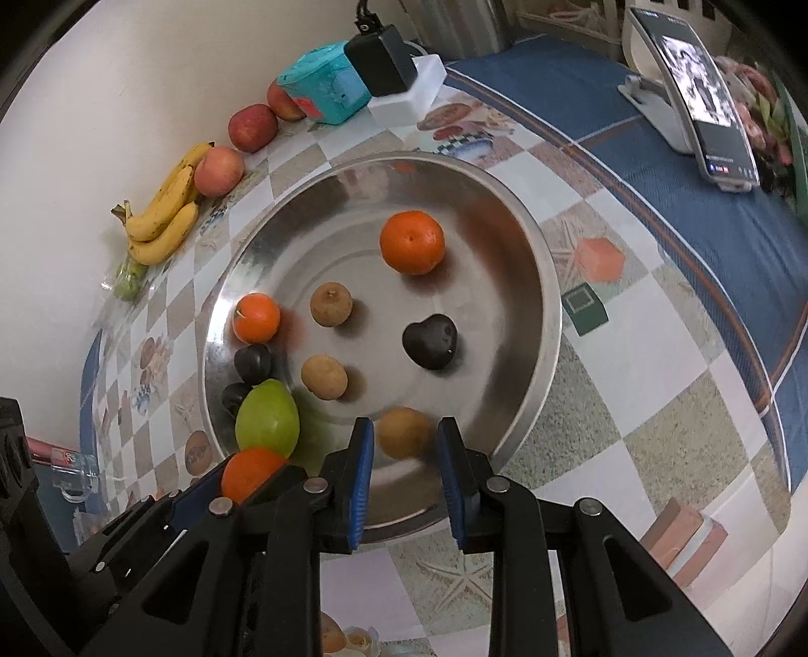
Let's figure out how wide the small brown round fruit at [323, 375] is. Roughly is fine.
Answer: The small brown round fruit at [323, 375] is roughly 27 mm across.
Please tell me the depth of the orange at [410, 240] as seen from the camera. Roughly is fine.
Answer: Seen from the camera, the orange at [410, 240] lies at a depth of 156 mm.
